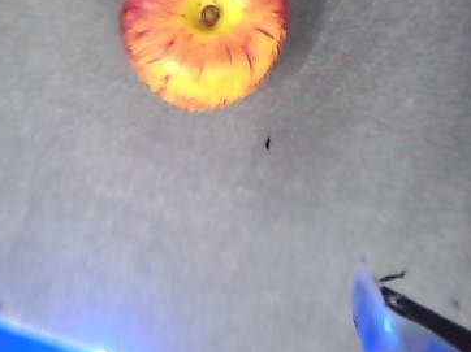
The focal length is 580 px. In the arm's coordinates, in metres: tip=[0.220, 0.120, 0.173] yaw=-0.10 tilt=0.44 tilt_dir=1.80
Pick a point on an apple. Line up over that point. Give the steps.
Apple: at (204, 7)
Spot straight below the gripper: (202, 243)
Error right in the image ≈ 0.004 m
Error up in the image ≈ 0.097 m
Image right, in the arm's axes = (cos(yaw), sin(yaw)) = (cos(-0.10), sin(-0.10)) = (0.995, -0.100)
Image up, in the arm's axes = (-sin(yaw), cos(yaw)) = (0.100, 0.995)
Move = error right * image right + error up * image up = 0.004 * (0.995, -0.100) + 0.097 * (0.100, 0.995) = (0.014, 0.096) m
Goal = tip + move = (0.220, 0.120) + (0.014, 0.096) = (0.234, 0.216) m
Length of the move = sqrt(0.014^2 + 0.096^2) = 0.097 m
Lined up to begin with (within 0.02 m)? 0.097 >= 0.02, so no
